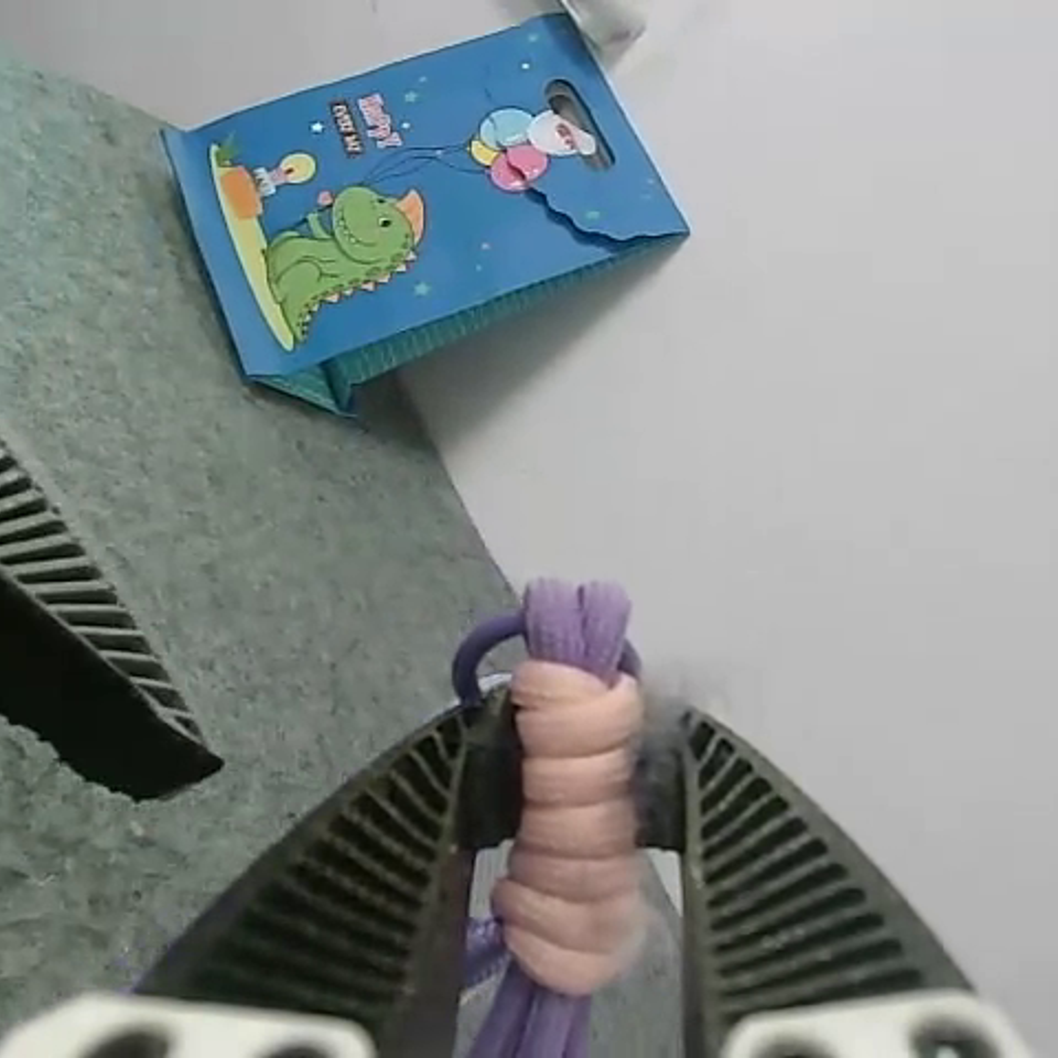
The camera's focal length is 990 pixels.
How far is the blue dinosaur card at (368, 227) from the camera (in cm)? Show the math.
Real size ≈ 26.7 cm
Edges: (209, 286), (633, 130)
Size in the image = sqrt((633 - 209)^2 + (286 - 130)^2) = 452 px
Depth = focal length * real size / size in the image = 990 * 26.7 / 452 = 58.5 cm
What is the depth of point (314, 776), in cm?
41.7
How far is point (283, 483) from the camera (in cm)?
52.1
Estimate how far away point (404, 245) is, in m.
0.582
